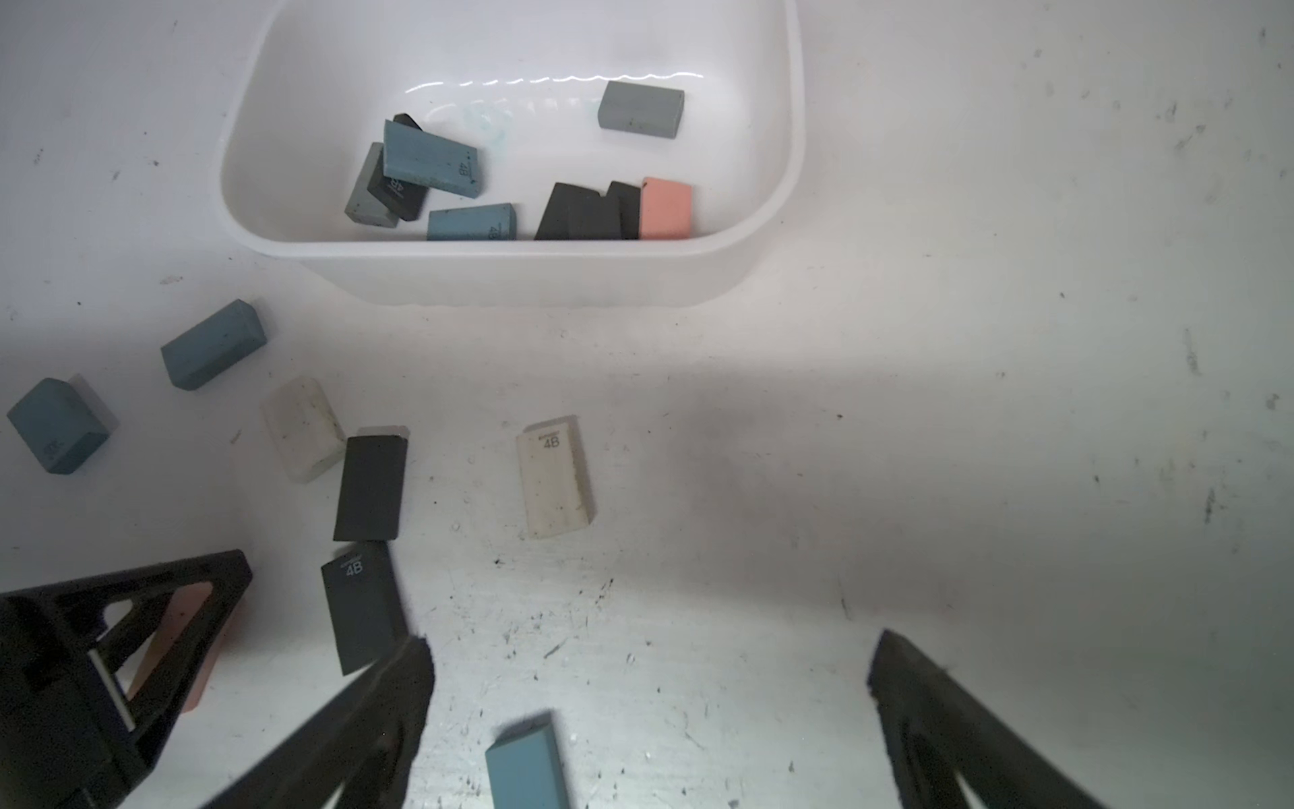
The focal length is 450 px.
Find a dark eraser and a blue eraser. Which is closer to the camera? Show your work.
Dark eraser: at (371, 495), depth ≈ 20.6 cm
Blue eraser: at (226, 335), depth ≈ 23.4 cm
Depths: 20.6 < 23.4
Closer: dark eraser
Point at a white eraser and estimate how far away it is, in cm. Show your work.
Pixel: (307, 436)
Edges: (282, 385), (324, 471)
Span in pixels = √((324 − 282)² + (471 − 385)²) = 96 px
Physical span ≈ 4.7 cm
Distance = focal length × physical span / span in pixels = 450 × 4.7 / 96 = 22.0 cm
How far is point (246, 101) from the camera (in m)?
0.205
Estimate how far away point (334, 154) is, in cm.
25.6
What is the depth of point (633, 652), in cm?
18.9
